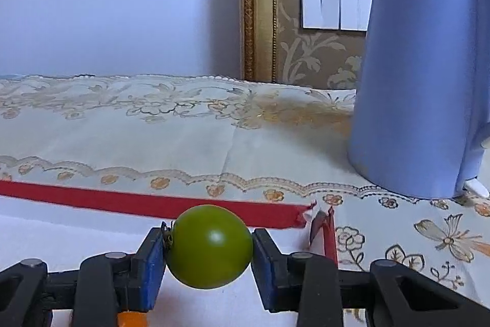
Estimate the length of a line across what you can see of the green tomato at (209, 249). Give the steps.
Real size ≈ 3.0 cm
Edge pixels: (201, 288), (219, 207)
Size in pixels = √((219 − 201)² + (288 − 207)²) = 83 px
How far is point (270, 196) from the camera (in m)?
0.331
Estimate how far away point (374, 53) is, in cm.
32.1
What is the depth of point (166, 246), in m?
0.130
